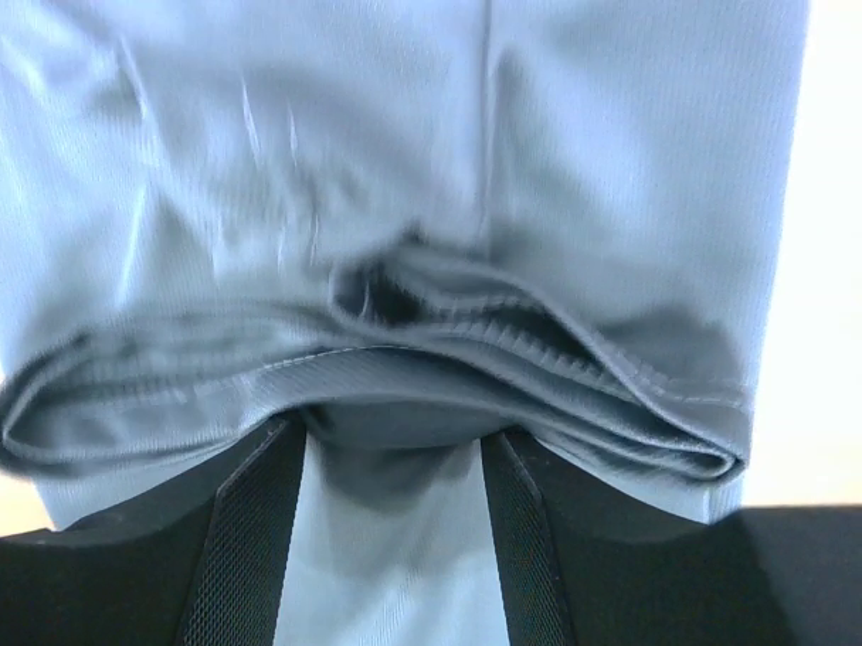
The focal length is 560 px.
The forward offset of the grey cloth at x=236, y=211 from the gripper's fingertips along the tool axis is 30 millimetres.
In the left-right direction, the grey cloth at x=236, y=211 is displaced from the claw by 36 millimetres left.
